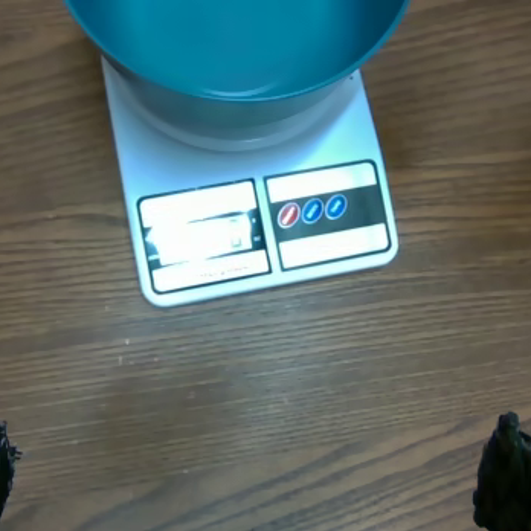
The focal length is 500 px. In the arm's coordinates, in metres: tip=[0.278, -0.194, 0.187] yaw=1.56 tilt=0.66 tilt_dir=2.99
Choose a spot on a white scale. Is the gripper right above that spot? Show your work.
White scale: at (260, 212)
Spot straight below the gripper: (213, 398)
Gap right in the picture ~ 0.023 m
Gap up in the picture ~ 0.104 m
Picture right, in the arm's axes = (cos(yaw), sin(yaw)) = (cos(1.56), sin(1.56)) = (0.011, 1.000)
Picture up, in the arm's axes = (-sin(yaw), cos(yaw)) = (-1.000, 0.011)
Move = gap right * picture right + gap up * picture up = 0.023 * (0.011, 1.000) + 0.104 * (-1.000, 0.011) = (-0.104, 0.024) m
Target = tip + move = (0.278, -0.194) + (-0.104, 0.024) = (0.174, -0.170) m
Distance to move = sqrt((-0.104)**2 + 0.024**2) = 0.107 m
Lined up (within 0.02 m)? 0.107 >= 0.02, so no
